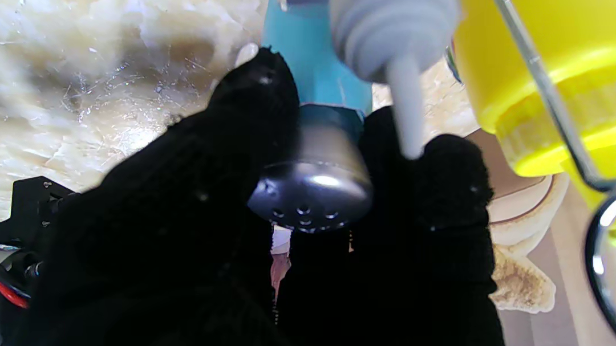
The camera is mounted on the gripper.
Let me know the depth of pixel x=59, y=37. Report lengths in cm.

19.6cm

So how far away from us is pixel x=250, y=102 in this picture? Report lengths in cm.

8.2cm

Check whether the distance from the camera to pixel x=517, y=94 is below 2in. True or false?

false

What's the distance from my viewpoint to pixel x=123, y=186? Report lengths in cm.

5.7cm

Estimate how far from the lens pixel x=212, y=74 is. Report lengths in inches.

9.5in

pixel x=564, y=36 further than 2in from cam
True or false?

true

